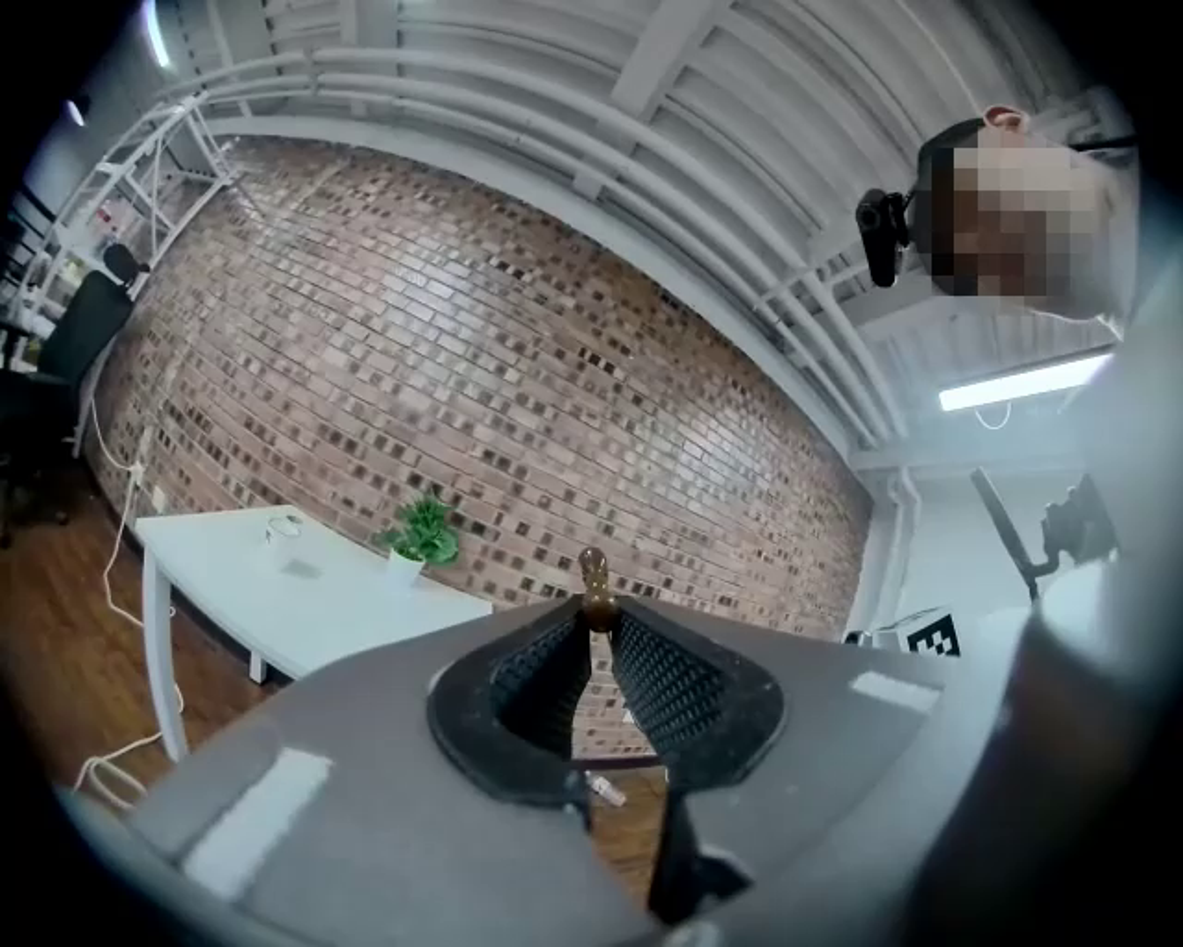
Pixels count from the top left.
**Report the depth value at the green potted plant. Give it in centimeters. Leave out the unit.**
71.5

